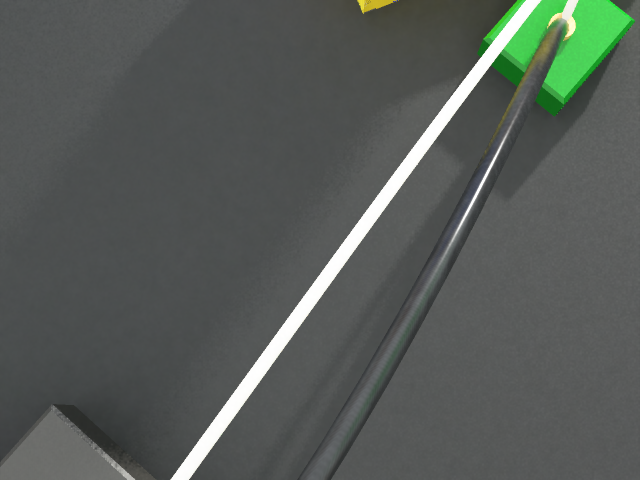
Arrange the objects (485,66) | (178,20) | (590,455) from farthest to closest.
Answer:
(178,20), (590,455), (485,66)

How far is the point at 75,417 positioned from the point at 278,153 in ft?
0.538

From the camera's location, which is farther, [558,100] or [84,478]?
[558,100]

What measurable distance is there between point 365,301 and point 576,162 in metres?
0.129

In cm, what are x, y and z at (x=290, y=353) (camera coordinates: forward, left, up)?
(52.8, 1.5, -5.6)

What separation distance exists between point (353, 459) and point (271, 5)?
236 mm

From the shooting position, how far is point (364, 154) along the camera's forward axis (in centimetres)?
54.4

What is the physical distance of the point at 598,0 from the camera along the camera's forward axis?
531mm

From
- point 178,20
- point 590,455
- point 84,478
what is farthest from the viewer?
point 178,20

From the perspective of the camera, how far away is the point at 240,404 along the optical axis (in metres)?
0.342

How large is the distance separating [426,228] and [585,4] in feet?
0.447

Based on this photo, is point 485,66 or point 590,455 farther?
point 590,455

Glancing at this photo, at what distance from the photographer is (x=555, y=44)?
0.470 metres

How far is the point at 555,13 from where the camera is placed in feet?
1.738

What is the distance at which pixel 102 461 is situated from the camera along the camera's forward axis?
18.63 inches

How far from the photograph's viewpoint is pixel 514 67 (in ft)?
1.740

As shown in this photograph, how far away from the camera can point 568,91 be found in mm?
523

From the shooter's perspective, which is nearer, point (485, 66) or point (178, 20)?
point (485, 66)

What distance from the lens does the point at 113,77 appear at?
551 millimetres

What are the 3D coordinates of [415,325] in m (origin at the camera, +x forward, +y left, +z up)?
(0.356, -0.032, -0.028)

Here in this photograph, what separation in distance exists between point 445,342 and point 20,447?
0.207 m

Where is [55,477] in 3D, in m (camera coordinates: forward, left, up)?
(0.472, 0.117, -0.105)

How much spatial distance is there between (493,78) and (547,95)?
0.034m
